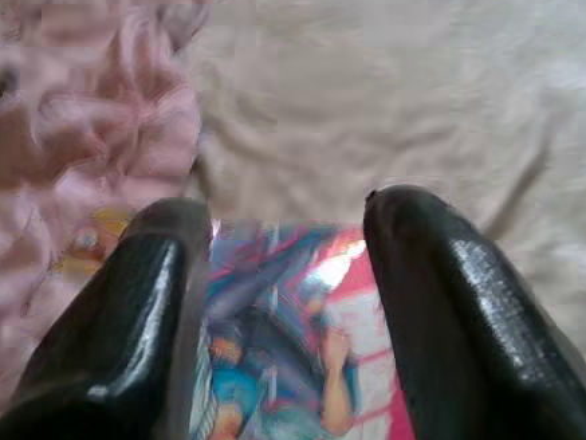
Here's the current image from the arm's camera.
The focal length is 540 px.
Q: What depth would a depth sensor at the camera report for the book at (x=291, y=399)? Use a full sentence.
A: Seen from the camera, the book at (x=291, y=399) lies at a depth of 281 millimeters.
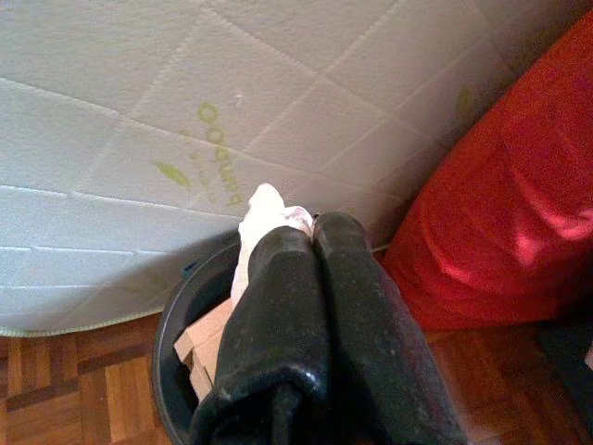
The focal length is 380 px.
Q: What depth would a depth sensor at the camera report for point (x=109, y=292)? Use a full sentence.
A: Seen from the camera, point (x=109, y=292) lies at a depth of 580 millimeters.
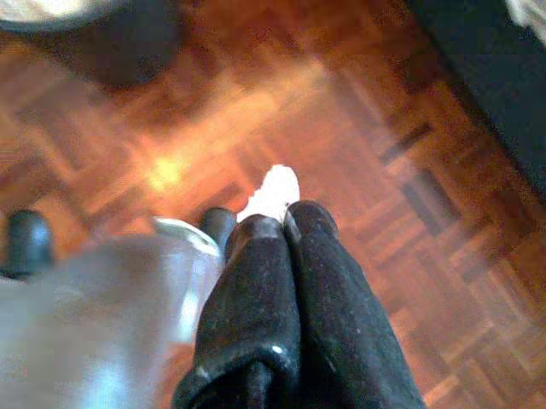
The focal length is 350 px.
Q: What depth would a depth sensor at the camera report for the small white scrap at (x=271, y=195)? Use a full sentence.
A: Seen from the camera, the small white scrap at (x=271, y=195) lies at a depth of 104 millimeters.
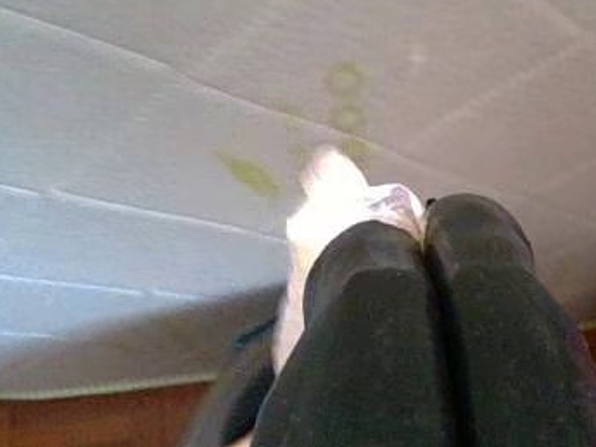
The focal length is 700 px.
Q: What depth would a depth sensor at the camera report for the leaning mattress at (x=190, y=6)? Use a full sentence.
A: Seen from the camera, the leaning mattress at (x=190, y=6) lies at a depth of 207 millimeters.
